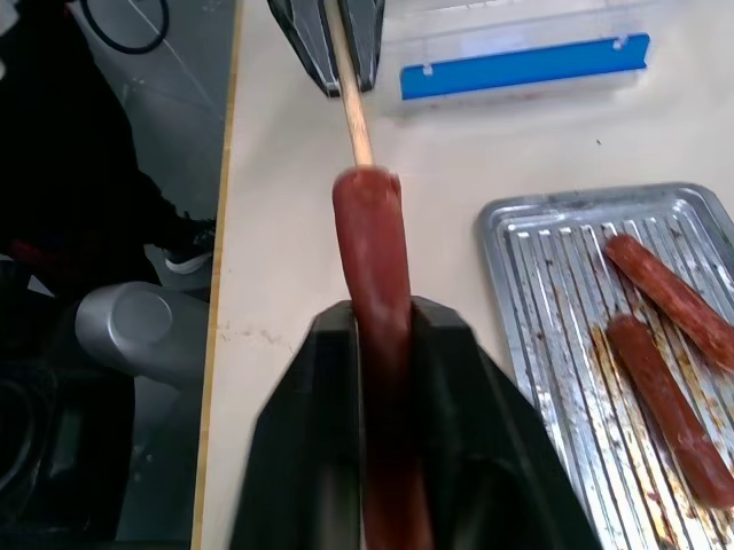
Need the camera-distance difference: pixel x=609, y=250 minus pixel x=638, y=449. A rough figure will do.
4cm
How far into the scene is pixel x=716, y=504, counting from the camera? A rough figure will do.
19cm
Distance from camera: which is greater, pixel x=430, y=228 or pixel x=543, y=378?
pixel x=430, y=228
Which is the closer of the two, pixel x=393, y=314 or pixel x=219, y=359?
pixel x=393, y=314
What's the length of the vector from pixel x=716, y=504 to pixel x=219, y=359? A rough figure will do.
25cm
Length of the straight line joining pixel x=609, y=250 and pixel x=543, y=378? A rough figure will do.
8cm
